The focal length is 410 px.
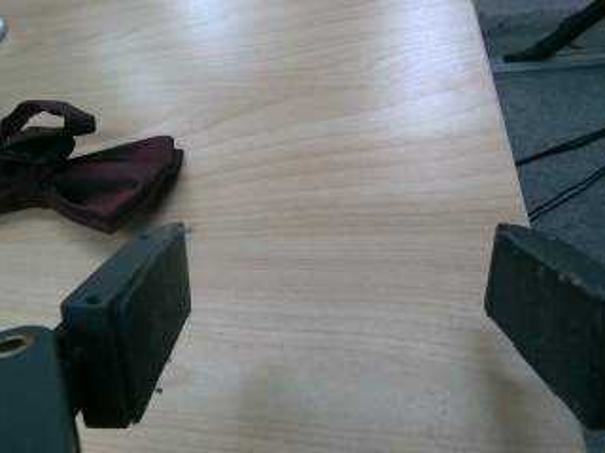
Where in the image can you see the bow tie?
[38, 174]

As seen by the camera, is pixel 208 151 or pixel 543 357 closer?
pixel 543 357

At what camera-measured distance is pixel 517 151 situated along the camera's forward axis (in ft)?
3.348

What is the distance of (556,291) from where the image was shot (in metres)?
0.073

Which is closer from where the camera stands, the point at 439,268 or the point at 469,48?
the point at 439,268

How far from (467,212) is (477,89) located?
2.70 inches

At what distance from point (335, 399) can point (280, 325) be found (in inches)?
1.10

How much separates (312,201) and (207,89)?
0.338ft

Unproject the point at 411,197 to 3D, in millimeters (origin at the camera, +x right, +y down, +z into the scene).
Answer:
(40, -11, 149)

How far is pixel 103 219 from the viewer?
5.68 inches

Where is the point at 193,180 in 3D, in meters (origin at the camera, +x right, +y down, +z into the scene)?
(-0.046, -0.020, 0.176)

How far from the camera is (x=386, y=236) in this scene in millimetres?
141

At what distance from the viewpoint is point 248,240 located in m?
0.151

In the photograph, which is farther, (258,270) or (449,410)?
(258,270)

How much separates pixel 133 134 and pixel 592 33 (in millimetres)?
1487

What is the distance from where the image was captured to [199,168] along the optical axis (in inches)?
7.07

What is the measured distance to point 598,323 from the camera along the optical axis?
64 millimetres

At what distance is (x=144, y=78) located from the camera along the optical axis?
0.779 feet
